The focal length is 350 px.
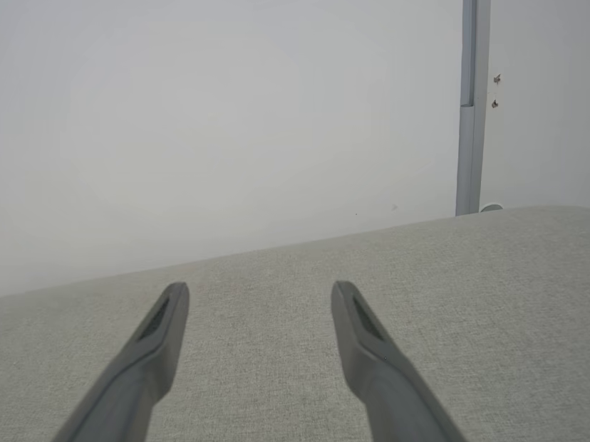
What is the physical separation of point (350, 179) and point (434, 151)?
0.138m

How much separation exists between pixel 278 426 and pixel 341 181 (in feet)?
1.437

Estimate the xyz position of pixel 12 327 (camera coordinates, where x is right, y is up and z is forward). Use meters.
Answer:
(-0.346, -0.132, 0.387)

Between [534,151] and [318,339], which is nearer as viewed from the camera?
[318,339]

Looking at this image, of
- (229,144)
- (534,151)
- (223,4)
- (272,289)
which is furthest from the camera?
(534,151)

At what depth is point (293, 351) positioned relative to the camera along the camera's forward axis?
0.286 meters

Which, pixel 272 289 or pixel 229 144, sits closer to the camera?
pixel 272 289

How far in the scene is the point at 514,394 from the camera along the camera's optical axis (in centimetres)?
23.5

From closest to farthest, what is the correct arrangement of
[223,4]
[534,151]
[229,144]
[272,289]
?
[272,289], [223,4], [229,144], [534,151]

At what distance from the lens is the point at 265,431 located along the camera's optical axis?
0.229 m

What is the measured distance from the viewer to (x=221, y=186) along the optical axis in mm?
594

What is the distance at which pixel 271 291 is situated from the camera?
36.5cm

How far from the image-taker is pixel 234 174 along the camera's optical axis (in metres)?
0.588

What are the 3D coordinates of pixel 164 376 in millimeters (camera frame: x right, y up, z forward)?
(-31, -38, 81)

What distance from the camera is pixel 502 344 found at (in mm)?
269

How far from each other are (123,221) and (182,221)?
107 mm

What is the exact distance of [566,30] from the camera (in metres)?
0.583

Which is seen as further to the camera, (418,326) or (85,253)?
(85,253)

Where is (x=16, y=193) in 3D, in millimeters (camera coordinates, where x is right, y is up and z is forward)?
(-489, 49, 565)

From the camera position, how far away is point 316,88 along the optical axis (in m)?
0.542

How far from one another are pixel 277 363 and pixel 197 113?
0.409 metres

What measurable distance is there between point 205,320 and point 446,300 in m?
0.219

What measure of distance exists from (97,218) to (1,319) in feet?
0.749
